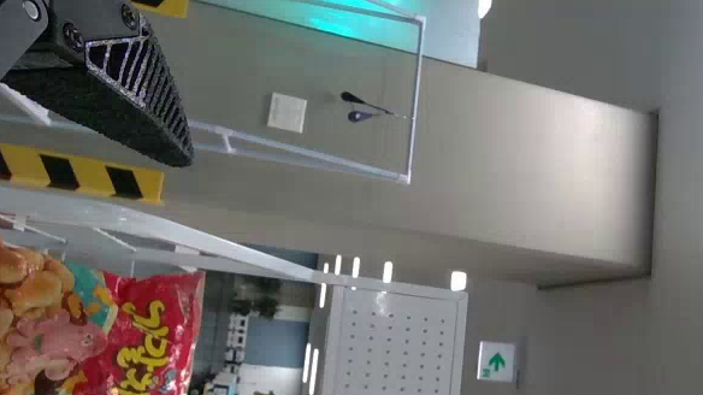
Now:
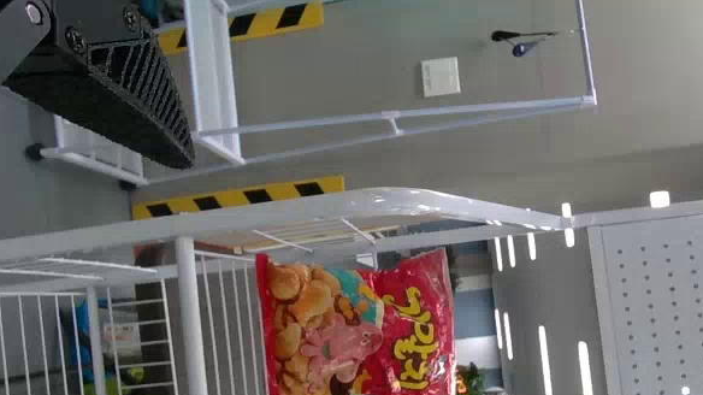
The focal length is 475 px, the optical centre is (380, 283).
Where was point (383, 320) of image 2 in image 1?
[112, 326]
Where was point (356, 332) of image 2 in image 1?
[79, 332]
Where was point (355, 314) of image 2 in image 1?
[83, 314]
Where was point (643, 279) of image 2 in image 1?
[367, 339]
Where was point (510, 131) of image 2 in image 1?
[337, 183]
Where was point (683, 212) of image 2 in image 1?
[409, 292]
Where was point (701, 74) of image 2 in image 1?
[494, 186]
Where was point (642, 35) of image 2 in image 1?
[459, 140]
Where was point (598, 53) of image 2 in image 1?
[424, 142]
